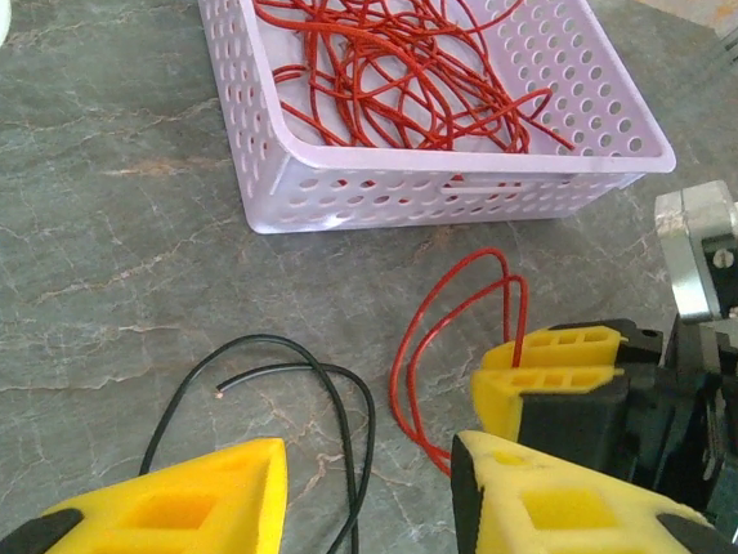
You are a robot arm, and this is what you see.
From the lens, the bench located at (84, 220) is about 22.3 cm away.
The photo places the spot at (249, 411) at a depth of 21.9 cm.
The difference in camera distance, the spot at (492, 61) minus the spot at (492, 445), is 32.5 cm.
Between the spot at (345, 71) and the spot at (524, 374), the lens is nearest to the spot at (524, 374).
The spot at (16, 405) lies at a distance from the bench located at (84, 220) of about 8.2 cm.
